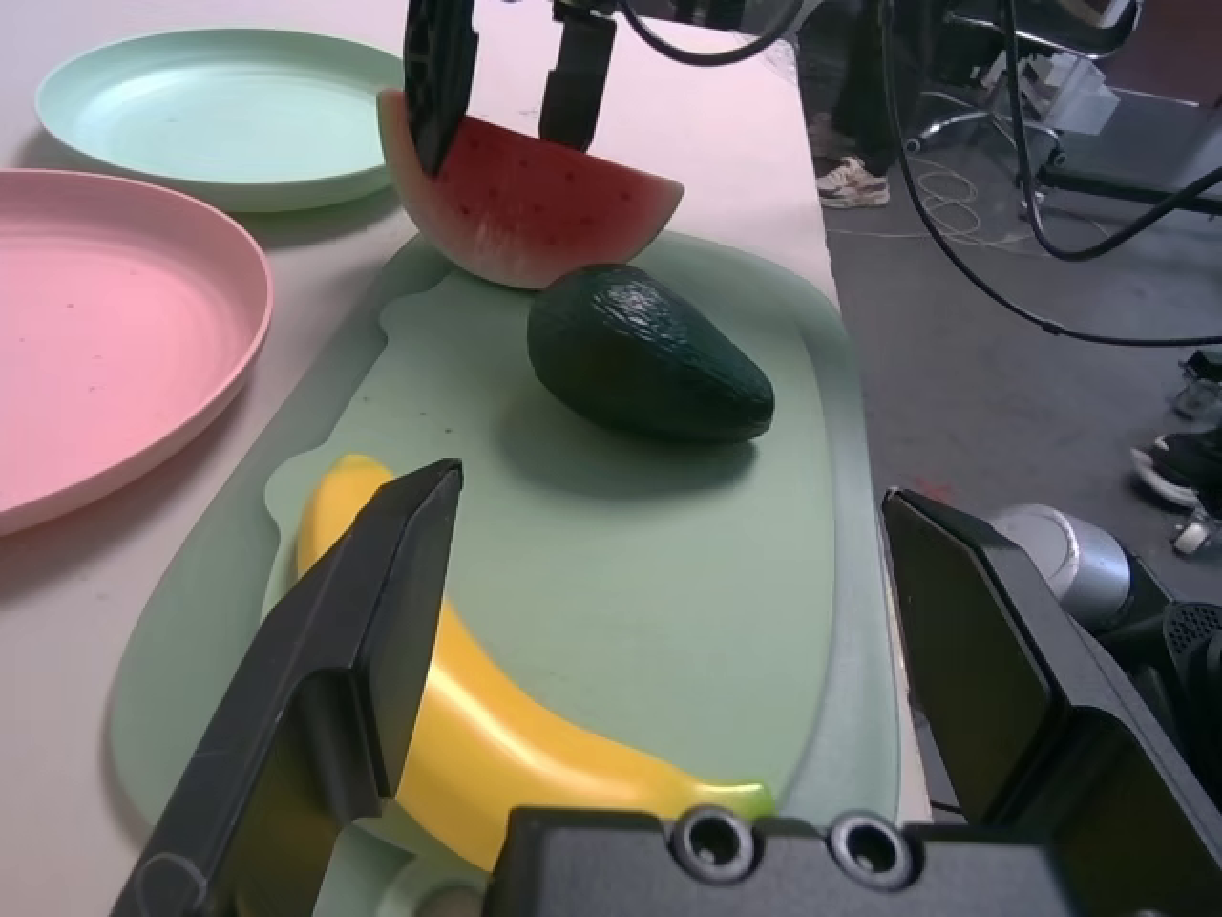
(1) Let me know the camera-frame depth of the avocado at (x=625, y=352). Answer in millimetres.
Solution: 222 mm
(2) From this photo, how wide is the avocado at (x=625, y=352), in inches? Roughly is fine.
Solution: 2 in
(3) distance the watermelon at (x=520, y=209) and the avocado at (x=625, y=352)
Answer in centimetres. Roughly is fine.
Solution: 10 cm
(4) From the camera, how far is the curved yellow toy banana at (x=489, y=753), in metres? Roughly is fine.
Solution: 0.15 m
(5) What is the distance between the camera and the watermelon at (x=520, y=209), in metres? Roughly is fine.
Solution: 0.28 m
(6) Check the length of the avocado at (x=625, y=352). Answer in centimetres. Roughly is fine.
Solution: 8 cm
